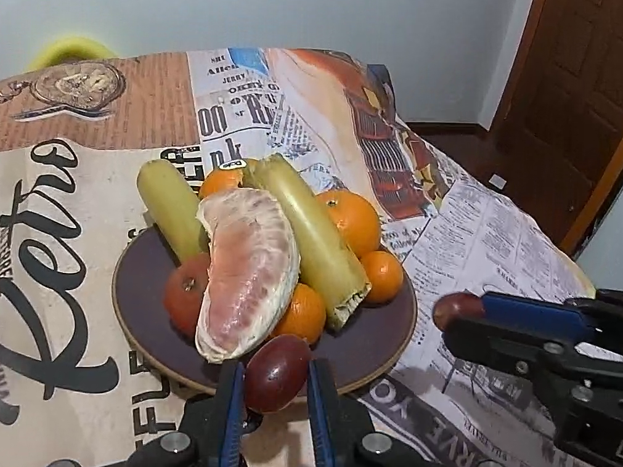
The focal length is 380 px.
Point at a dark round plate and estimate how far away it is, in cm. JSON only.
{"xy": [374, 337], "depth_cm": 21.8}
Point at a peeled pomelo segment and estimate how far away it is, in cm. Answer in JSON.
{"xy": [254, 262], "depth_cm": 17.9}
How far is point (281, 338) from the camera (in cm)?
12.4
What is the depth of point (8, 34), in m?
0.751
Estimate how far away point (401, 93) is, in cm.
156.7
